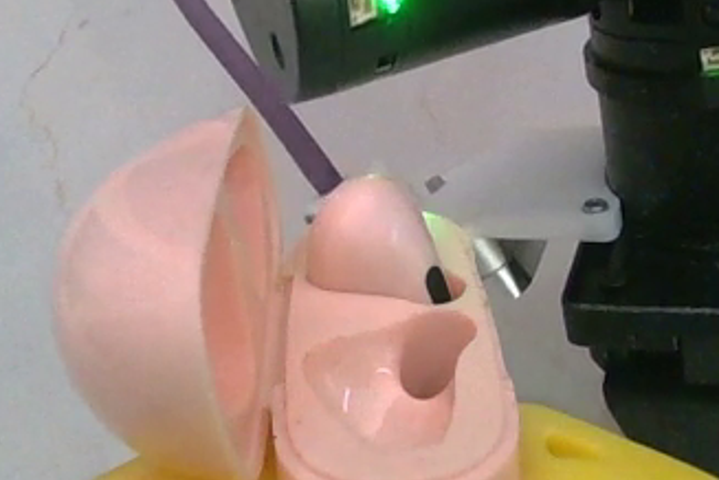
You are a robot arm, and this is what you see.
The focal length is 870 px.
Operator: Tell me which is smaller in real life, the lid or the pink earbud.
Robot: The pink earbud
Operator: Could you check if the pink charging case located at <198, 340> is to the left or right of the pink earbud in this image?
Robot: Left
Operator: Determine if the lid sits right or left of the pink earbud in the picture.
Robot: Left
